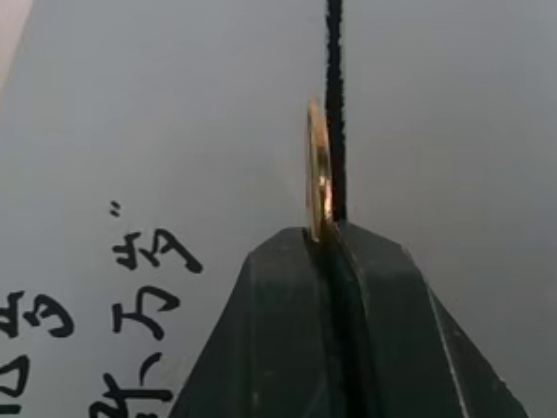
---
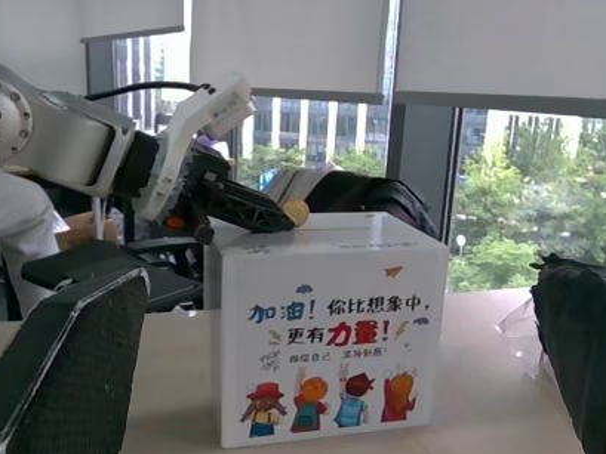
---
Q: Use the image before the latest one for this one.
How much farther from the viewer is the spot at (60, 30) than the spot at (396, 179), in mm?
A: 26mm
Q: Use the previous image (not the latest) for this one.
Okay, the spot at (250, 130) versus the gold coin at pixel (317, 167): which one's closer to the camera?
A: the gold coin at pixel (317, 167)
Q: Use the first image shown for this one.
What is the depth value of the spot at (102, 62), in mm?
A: 138mm
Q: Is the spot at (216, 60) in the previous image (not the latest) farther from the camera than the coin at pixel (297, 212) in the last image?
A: nope
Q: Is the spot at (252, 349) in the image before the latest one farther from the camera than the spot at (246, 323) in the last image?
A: nope
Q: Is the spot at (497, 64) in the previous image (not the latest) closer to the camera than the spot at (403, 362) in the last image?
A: yep
